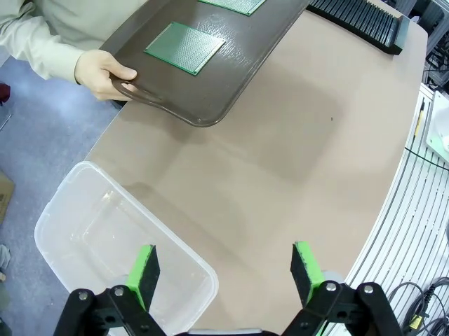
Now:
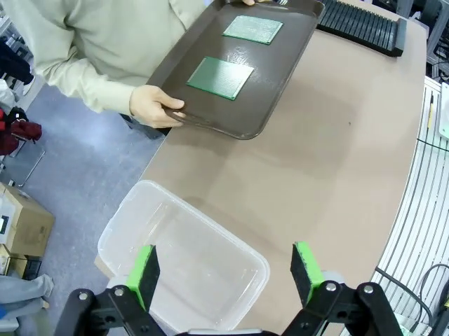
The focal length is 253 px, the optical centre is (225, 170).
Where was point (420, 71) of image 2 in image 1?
[417, 74]
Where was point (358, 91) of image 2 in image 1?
[346, 84]
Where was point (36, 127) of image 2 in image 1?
[5, 88]
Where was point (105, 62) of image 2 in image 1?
[62, 22]
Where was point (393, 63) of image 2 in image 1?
[389, 60]
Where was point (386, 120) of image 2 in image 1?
[373, 121]
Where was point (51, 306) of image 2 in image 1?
[8, 279]
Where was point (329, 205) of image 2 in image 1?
[296, 211]
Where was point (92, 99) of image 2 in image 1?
[38, 63]
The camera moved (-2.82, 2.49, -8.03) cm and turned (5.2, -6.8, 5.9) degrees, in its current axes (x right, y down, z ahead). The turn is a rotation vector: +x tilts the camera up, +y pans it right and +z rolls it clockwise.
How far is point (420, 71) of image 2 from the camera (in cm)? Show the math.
Same point in image 1: (417, 74)
Lens distortion: too large to triangulate
Depth by eye ≈ 55.8 cm
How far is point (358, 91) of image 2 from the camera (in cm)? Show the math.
Same point in image 1: (346, 84)
Lens distortion: too large to triangulate
Depth by eye ≈ 57.9 cm
